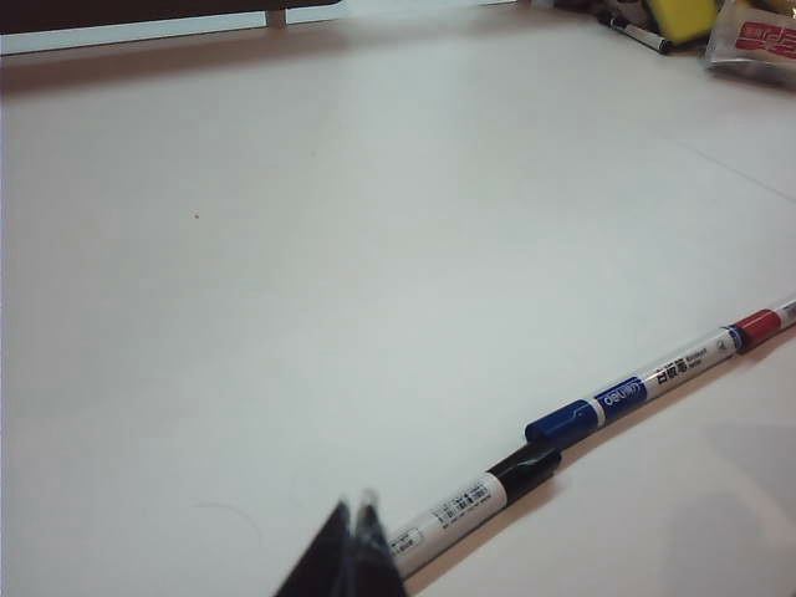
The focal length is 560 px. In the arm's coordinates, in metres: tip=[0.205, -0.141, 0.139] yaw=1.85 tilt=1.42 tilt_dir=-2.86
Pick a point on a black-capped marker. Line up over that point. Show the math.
Black-capped marker: pixel (465, 503)
Going straight down, the gripper lands: below the picture
Gap right in the picture ≈ 0.033 m
Gap up in the picture ≈ 0.073 m
Picture right, in the arm's axes = (cos(yaw), sin(yaw)) = (cos(1.85), sin(1.85)) = (-0.276, 0.961)
Picture up, in the arm's axes = (-sin(yaw), cos(yaw)) = (-0.961, -0.276)
Move = gap right × picture right + gap up × picture up = 0.033 × (-0.276, 0.961) + 0.073 × (-0.961, -0.276) = (-0.079, 0.012) m
Target = tip + move = (0.205, -0.141) + (-0.079, 0.012) = (0.126, -0.129) m
Distance to move = √((-0.079)² + 0.012²) = 0.080 m
Lined up before moving (within 0.02 m)? 0.080 ≥ 0.02, so no
